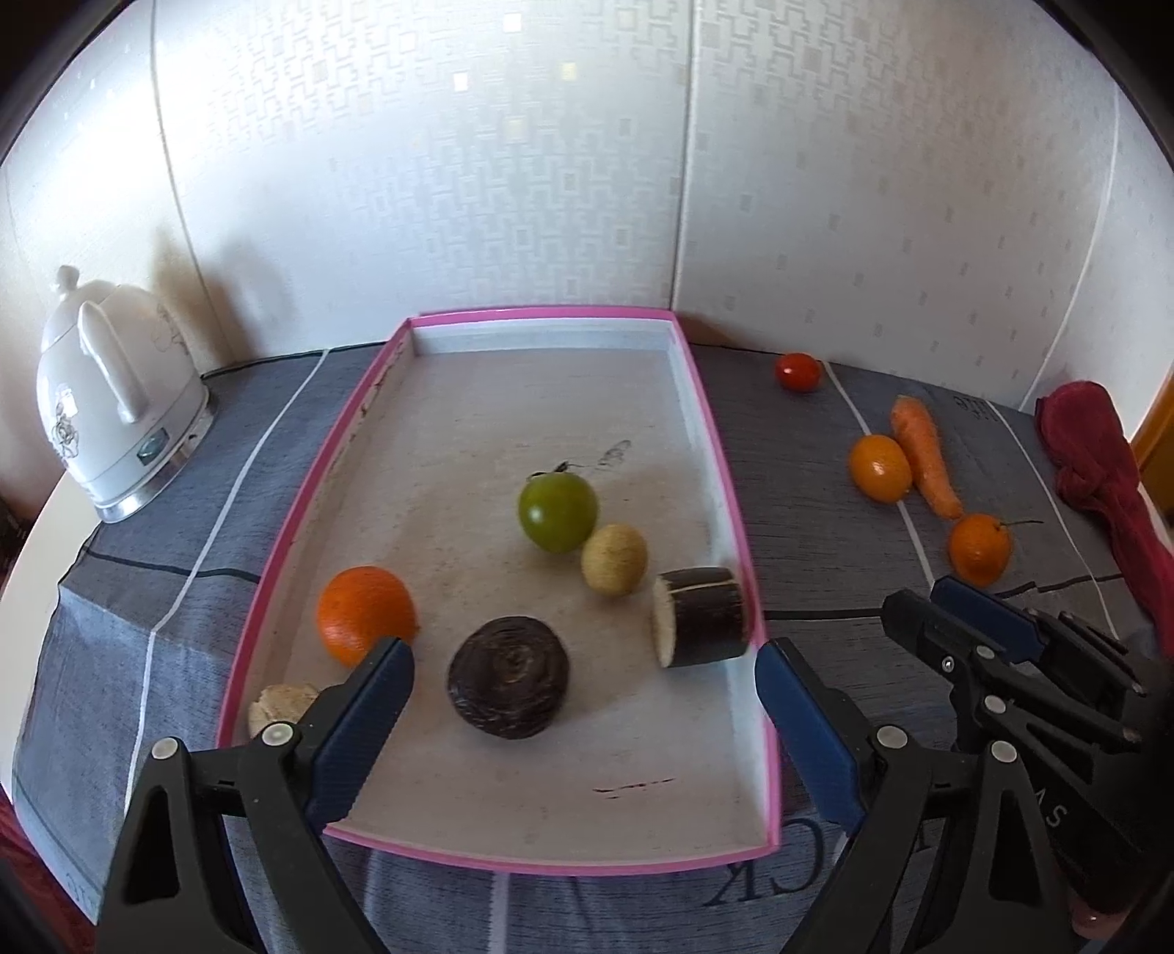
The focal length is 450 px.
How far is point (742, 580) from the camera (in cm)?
15.5
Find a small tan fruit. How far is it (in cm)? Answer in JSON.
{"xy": [613, 551], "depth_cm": 16.7}
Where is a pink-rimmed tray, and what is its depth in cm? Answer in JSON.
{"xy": [654, 770], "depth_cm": 13.5}
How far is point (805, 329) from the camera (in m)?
0.283
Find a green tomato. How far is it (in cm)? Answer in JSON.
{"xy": [556, 505], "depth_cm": 17.4}
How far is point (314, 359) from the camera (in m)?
0.306
